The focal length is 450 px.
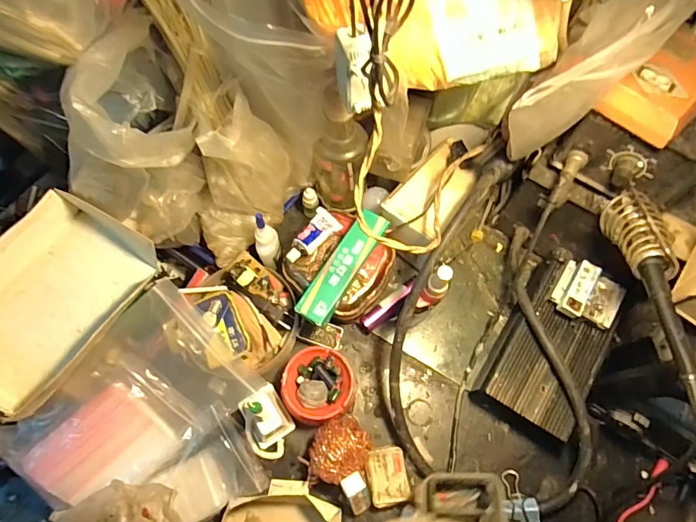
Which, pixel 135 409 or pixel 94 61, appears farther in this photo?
pixel 135 409

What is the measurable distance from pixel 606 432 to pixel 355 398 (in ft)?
0.965

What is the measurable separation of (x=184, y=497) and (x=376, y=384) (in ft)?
0.792

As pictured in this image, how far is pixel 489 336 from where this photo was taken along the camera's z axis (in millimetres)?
549

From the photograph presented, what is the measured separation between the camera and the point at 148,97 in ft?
1.550

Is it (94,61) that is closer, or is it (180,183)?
(94,61)

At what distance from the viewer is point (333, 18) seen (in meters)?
0.340

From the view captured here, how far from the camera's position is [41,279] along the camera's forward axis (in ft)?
1.530

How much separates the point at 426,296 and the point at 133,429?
1.107 ft

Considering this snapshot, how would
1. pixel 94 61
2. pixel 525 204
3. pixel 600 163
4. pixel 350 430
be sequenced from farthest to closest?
1. pixel 525 204
2. pixel 350 430
3. pixel 600 163
4. pixel 94 61

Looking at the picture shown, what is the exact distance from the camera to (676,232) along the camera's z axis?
1.506ft

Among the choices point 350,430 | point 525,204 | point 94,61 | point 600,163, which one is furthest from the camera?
point 525,204

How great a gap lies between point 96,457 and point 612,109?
594mm

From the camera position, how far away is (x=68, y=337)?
18.05 inches

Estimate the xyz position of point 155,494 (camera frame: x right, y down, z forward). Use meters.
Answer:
(-0.173, 0.209, 0.401)

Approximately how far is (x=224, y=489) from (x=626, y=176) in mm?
509

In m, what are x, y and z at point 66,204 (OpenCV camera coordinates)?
(-0.290, -0.058, 0.461)

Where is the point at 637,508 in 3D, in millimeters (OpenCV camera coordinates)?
(308, 262, 476)

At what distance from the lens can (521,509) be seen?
0.466 metres

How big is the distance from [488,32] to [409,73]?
0.228 ft

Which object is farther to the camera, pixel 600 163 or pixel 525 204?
pixel 525 204

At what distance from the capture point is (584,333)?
498mm

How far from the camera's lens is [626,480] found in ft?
1.631
